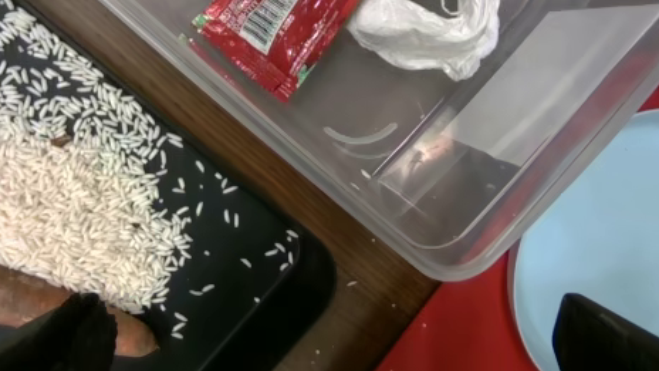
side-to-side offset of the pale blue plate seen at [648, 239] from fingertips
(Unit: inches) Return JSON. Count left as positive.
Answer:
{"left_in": -8.1}
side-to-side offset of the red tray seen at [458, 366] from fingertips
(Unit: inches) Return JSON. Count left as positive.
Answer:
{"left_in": -3.0}
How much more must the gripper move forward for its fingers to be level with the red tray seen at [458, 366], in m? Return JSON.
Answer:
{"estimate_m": 0.125}
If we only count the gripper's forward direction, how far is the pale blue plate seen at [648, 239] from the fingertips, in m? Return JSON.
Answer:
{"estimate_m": 0.174}
